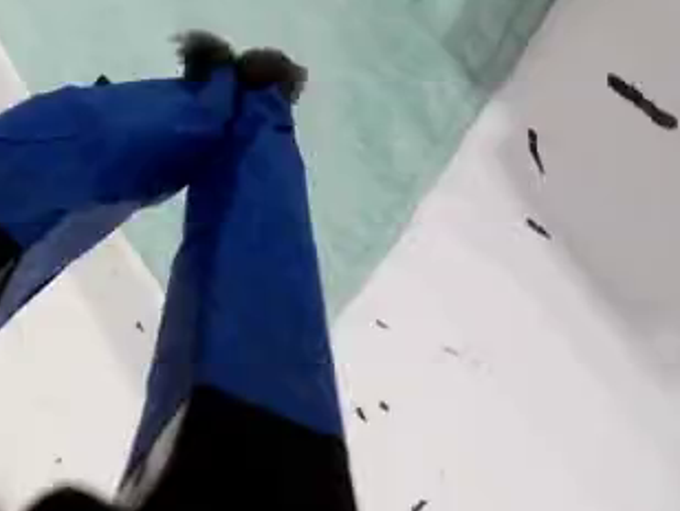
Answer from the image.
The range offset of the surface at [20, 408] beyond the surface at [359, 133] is 14 centimeters.
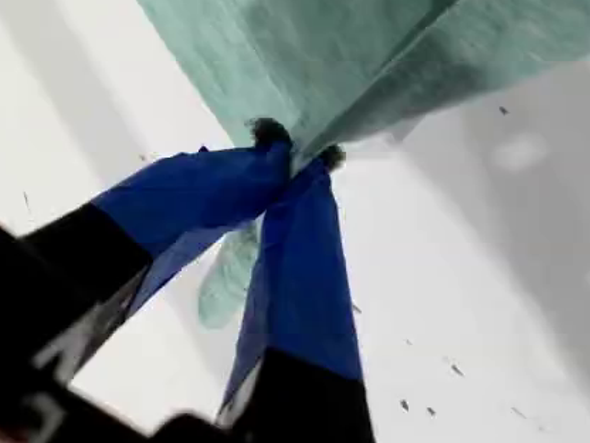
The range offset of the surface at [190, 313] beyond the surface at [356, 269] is 5 centimeters.
